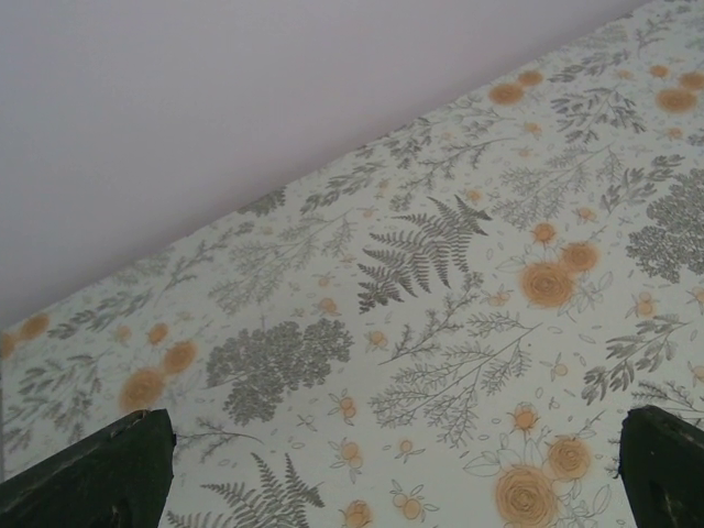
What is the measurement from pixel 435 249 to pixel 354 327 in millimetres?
107

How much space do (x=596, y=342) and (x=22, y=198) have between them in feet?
1.65

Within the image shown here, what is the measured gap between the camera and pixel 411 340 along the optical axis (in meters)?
0.40

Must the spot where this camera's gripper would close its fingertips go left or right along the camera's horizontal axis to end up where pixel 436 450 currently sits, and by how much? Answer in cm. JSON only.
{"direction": "right", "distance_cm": 5.3}

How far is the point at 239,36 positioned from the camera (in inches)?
16.48

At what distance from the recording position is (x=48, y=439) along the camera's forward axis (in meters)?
0.42

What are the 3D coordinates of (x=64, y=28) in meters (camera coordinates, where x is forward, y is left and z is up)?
(0.363, 0.211, 0.174)

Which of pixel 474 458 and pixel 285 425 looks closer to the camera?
pixel 474 458

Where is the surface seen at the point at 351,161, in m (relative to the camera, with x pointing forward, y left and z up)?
(0.540, 0.000, 0.116)

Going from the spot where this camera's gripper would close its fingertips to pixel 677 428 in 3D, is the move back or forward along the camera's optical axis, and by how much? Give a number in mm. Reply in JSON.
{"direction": "back", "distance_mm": 21}

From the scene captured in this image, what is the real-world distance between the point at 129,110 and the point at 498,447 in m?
0.41

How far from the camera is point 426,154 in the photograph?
20.52 inches

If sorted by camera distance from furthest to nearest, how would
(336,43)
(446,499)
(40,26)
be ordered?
(336,43)
(40,26)
(446,499)

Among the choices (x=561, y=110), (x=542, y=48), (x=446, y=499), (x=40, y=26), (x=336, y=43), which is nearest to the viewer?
(x=446, y=499)

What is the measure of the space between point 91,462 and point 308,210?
1.456 feet

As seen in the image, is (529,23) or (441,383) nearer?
(441,383)

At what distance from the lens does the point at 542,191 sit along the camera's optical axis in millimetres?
455

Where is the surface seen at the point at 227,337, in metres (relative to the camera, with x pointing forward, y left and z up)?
(0.441, 0.112, -0.066)

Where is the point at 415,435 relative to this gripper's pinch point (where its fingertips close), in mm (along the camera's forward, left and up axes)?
(258, -39, -93)

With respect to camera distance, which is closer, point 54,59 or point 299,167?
point 54,59

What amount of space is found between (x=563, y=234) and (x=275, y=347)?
279 millimetres

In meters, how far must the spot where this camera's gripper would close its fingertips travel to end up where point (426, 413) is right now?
0.28

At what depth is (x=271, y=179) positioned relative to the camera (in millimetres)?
542

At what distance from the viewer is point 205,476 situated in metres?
0.37

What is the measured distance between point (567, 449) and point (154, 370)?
1.143 ft

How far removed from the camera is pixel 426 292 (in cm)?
42.1

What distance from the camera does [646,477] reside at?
0.268 feet
